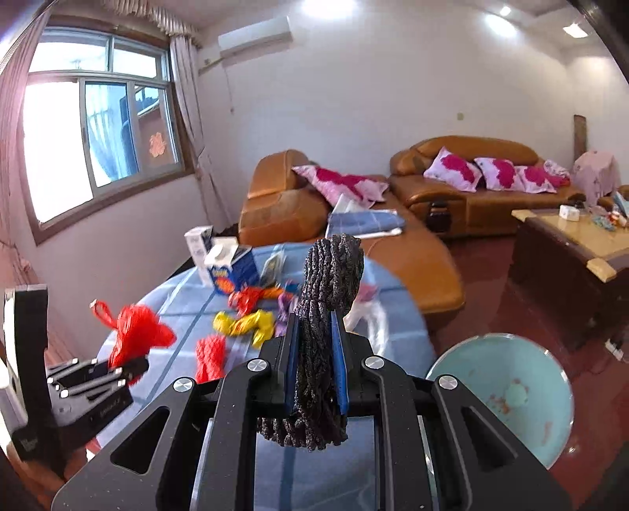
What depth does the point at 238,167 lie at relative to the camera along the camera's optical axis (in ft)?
8.287

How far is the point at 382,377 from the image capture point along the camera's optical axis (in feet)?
0.227

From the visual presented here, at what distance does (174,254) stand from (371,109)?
2412 millimetres

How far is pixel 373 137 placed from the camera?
2292 mm

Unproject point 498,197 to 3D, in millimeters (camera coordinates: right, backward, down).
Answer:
(1537, -1516, -502)

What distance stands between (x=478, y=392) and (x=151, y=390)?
1.658ft

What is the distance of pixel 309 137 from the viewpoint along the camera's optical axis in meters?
2.355

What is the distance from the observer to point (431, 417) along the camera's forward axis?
2.34 inches

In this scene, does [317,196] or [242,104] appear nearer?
[317,196]

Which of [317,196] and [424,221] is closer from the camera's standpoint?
[317,196]

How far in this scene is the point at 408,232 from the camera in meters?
1.094

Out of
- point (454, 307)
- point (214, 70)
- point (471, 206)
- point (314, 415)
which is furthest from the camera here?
point (214, 70)

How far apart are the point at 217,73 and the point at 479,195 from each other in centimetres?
297.6

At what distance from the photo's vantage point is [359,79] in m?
2.025

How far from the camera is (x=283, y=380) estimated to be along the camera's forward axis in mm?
75

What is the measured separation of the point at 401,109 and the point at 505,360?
2643 mm

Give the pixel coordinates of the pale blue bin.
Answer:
(507, 389)

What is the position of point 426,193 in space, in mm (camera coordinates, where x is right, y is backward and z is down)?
(846, -1605, -472)
